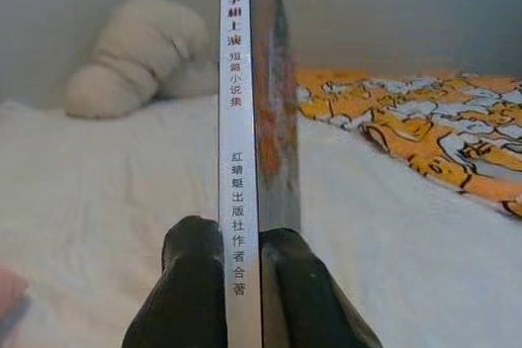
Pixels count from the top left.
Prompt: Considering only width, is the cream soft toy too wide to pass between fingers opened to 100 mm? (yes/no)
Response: Yes.

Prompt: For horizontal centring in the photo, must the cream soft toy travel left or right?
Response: Right.

